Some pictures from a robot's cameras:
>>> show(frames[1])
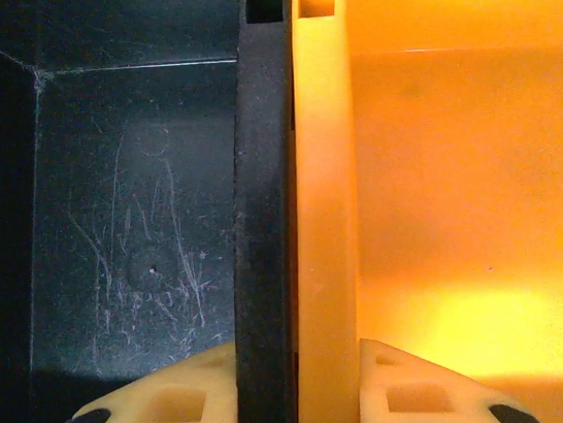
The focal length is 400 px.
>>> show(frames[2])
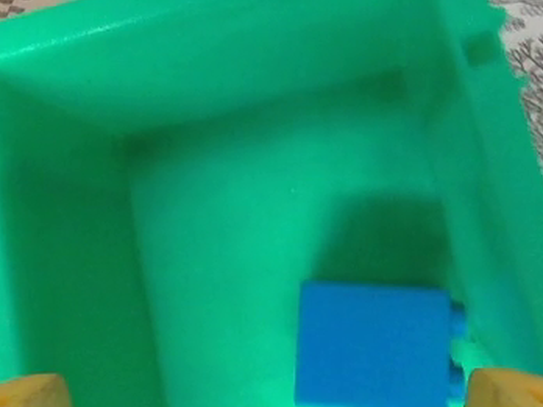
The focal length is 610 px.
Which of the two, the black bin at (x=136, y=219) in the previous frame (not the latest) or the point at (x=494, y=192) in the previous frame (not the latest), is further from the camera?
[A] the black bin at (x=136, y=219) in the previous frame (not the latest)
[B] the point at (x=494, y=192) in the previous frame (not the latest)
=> A
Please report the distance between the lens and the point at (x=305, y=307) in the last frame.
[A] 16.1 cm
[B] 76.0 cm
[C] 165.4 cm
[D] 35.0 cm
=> A
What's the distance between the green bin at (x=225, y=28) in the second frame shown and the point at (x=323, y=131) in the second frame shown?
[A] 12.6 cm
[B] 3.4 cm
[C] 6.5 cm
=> C
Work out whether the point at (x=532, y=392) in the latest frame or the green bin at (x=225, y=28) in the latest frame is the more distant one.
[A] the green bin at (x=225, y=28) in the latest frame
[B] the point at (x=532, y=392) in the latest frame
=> A
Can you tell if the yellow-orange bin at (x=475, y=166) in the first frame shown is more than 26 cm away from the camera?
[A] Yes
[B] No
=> B
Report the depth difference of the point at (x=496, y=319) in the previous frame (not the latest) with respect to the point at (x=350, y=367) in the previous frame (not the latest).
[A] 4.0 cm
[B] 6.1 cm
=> B
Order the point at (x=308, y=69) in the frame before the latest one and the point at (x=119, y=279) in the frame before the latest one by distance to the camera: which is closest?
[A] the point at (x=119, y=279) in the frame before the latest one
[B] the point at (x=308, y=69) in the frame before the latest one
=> B
